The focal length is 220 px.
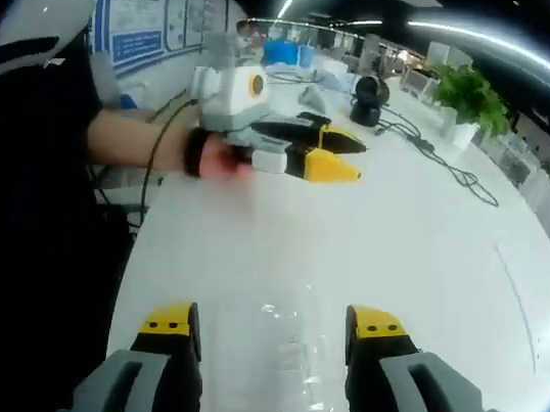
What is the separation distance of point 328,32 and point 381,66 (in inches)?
64.80

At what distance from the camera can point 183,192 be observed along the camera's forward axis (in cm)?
27.2

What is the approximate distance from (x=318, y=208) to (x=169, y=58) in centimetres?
295.1

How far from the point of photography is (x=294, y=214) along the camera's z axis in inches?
10.40

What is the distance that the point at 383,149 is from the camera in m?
0.430

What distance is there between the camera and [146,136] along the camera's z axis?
0.267 meters

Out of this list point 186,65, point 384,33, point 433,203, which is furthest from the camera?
point 384,33

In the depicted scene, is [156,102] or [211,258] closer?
[211,258]

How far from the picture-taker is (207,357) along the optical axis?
139mm

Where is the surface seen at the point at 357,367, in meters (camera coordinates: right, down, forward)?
(0.031, 0.062, 0.061)

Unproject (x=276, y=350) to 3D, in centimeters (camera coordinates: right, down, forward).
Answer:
(0.1, 11.9, 15.0)

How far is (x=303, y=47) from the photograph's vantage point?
1.144 meters

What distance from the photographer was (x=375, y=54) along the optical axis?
409.0cm

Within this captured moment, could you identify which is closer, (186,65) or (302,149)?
(302,149)

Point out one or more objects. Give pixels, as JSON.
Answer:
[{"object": "green plant", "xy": [472, 101]}]

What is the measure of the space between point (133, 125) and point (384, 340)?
0.378 metres

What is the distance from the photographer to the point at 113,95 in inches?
44.10

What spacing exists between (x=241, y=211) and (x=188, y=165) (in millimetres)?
102
